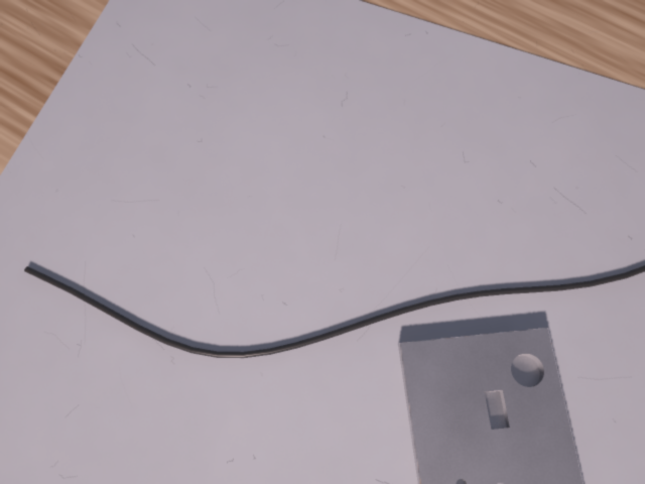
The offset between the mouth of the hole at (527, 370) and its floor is 0.6 cm.
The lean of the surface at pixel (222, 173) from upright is 90°.
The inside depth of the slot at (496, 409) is 0.5 cm.
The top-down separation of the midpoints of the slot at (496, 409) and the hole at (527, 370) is 2.6 cm.
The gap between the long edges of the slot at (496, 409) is 0.9 cm.
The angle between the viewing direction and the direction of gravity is 19°.
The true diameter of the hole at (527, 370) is 1.7 cm.
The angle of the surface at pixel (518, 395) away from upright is 90°.
